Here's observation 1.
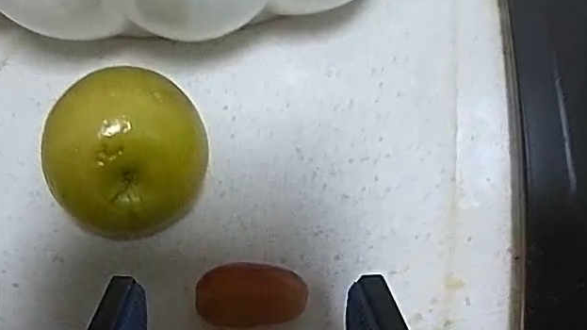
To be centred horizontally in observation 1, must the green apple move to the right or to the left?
right
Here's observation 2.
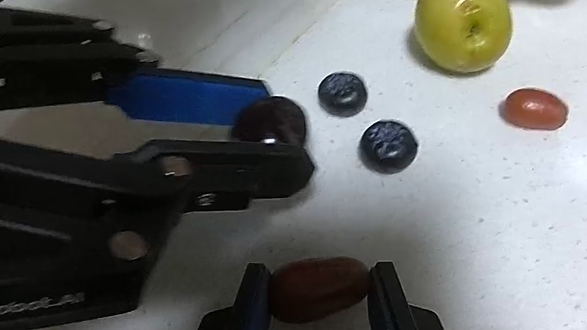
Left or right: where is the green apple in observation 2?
right
